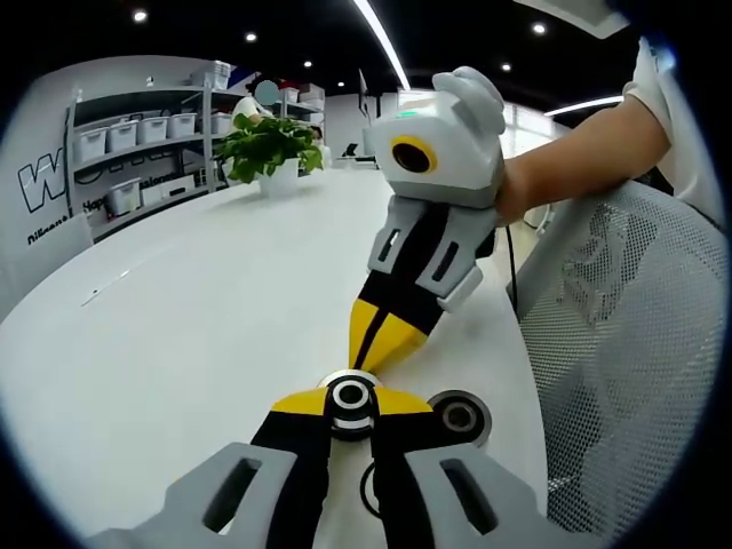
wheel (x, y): (351, 398)
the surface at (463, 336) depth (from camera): 19 cm.
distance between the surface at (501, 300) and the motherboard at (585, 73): No motherboard in view.
